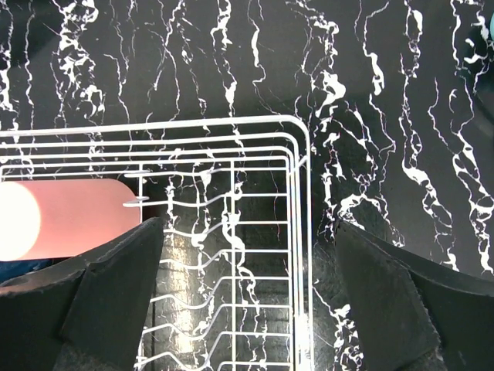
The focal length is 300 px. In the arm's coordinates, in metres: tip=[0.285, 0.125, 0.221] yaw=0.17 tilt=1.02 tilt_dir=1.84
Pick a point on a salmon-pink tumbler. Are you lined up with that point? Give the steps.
Salmon-pink tumbler: at (50, 218)
Going straight down, the gripper lands at: (276, 230)
Error right in the image ≈ -0.160 m
Error up in the image ≈ 0.009 m
Image right, in the arm's axes = (cos(yaw), sin(yaw)) = (cos(0.17), sin(0.17)) = (0.986, 0.169)
Image up, in the arm's axes = (-sin(yaw), cos(yaw)) = (-0.169, 0.986)
Move = error right · image right + error up · image up = -0.160 · (0.986, 0.169) + 0.009 · (-0.169, 0.986) = (-0.159, -0.018) m
New position = tip + move = (0.285, 0.125) + (-0.159, -0.018) = (0.126, 0.107) m
Length of the move = √((-0.159)² + (-0.018)²) = 0.160 m
Lined up (within 0.02 m)? 0.160 ≥ 0.02, so no
